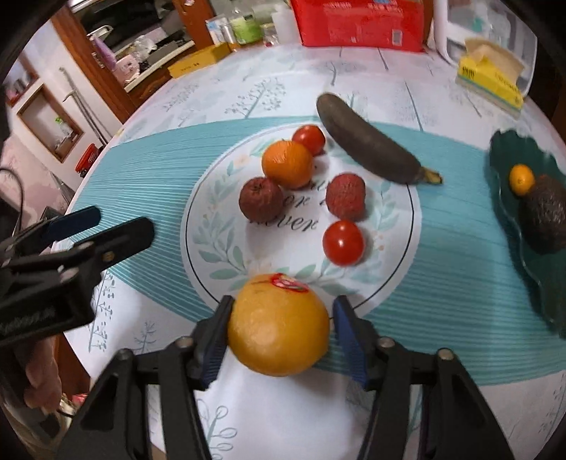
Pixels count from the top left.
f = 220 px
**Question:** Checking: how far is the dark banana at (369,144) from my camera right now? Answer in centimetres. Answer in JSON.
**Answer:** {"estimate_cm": 14.6}

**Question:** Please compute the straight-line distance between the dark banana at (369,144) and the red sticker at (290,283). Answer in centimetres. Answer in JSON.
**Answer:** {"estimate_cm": 11.7}

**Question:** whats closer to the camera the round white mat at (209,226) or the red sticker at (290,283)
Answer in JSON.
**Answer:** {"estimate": "red sticker"}

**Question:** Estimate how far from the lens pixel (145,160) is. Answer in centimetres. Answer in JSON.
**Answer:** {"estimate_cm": 27.1}

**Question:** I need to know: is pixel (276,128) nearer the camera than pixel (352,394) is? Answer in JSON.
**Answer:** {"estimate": false}

